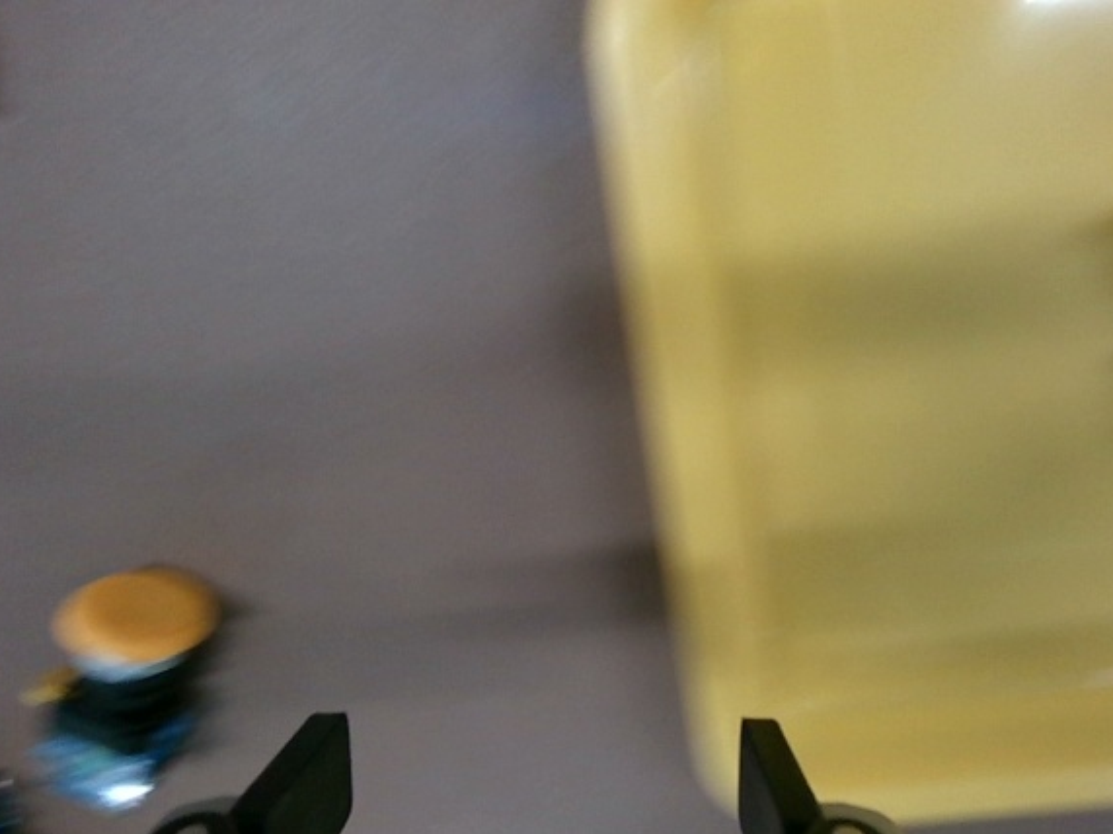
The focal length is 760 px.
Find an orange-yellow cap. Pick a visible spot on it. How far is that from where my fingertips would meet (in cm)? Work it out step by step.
Where the fingertips would meet: at (551, 745), depth ≈ 16.4 cm
Orange-yellow cap: at (149, 614), depth ≈ 24.6 cm
Forward = object depth - fingertip depth = 24.6 - 16.4 = 8.2 cm
Right of the fingertips ≈ -13.8 cm
Down from the fingertips ≈ -1.2 cm
Straight-line distance = √(forward² + right² + down²) = √(8.2² + (-13.8)² + (-1.2)²) = 16.1 cm
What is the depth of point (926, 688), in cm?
25.8
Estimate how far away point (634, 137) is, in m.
0.171
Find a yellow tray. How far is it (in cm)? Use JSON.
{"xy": [915, 297], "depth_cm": 21.0}
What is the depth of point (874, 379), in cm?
21.9
